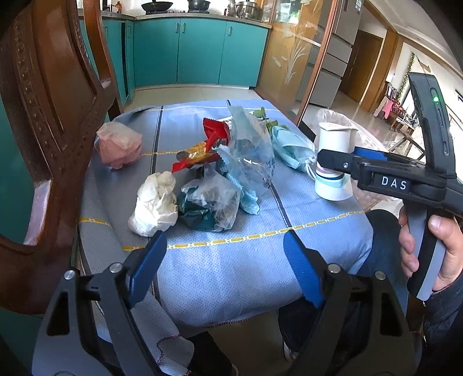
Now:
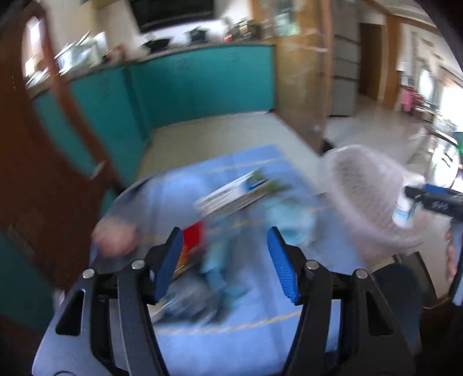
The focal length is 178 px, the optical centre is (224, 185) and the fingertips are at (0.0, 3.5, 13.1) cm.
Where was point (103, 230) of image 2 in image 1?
[110, 131]
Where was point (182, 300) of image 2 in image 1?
[205, 192]
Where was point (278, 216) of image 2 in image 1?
[284, 139]
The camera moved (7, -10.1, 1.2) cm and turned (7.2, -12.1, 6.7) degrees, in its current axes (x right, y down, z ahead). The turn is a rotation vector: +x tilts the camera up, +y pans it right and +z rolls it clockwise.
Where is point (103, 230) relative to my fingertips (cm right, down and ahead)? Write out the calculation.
In image 1: (110, 131)
Lens distortion: too large to triangulate
Estimated depth ≈ 22.2 cm
Right of the camera ≈ -18.6 cm
Down from the camera ≈ 6.9 cm
Offset = (right, down, depth) - fingertips = (-18.6, 6.9, 22.2) - (0.0, 3.5, 13.1) = (-18.6, 3.4, 9.1) cm
Between the fingers? no
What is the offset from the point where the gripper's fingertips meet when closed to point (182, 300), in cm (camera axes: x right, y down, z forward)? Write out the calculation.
In image 1: (205, 192)
Lens distortion: too large to triangulate
Estimated depth ≈ 16.4 cm
Right of the camera ≈ -4.7 cm
Down from the camera ≈ 12.7 cm
Offset = (right, down, depth) - fingertips = (-4.7, 12.7, 16.4) - (0.0, 3.5, 13.1) = (-4.7, 9.2, 3.3) cm
Between the fingers? no
